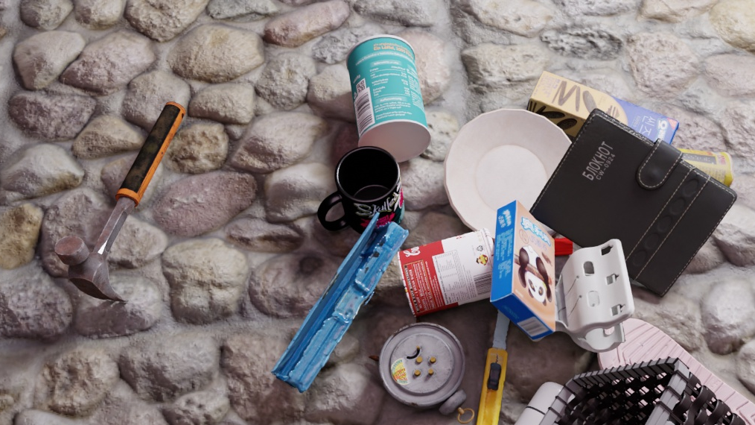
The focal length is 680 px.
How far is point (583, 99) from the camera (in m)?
0.939
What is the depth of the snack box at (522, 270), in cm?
81.9
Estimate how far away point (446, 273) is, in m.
0.812
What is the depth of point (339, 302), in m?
0.809
